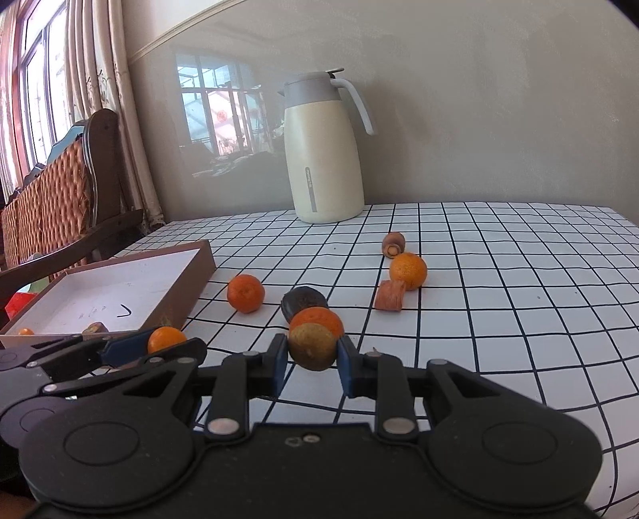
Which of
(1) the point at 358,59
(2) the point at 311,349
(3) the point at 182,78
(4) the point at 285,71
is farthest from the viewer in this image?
(3) the point at 182,78

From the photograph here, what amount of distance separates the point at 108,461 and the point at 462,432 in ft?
0.236

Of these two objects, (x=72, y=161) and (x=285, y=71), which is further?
(x=72, y=161)

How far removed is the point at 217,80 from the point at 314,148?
0.371 meters

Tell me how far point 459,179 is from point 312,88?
0.335 m

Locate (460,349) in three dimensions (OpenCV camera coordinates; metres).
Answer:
(0.116, 0.061, 0.209)

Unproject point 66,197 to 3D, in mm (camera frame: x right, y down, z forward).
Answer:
(-770, -231, 674)

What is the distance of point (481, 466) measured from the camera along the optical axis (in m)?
0.040

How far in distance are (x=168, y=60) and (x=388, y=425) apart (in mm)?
912

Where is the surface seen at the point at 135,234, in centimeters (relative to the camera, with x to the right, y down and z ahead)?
(-52.6, -11.0, 77.5)

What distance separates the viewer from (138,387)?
70mm

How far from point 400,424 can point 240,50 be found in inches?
29.75

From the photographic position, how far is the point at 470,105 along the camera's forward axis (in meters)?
0.456

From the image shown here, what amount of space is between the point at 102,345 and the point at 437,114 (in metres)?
0.619

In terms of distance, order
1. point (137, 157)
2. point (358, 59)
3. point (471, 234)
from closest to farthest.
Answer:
point (471, 234)
point (358, 59)
point (137, 157)

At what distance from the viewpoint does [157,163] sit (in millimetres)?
758

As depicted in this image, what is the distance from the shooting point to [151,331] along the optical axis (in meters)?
0.188

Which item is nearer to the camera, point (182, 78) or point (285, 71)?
point (285, 71)

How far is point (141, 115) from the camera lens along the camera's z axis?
701mm

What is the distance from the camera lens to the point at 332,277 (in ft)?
1.152

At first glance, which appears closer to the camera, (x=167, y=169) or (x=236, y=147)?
(x=236, y=147)

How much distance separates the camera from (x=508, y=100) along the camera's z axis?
1.376ft

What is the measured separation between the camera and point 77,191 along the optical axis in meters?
0.644
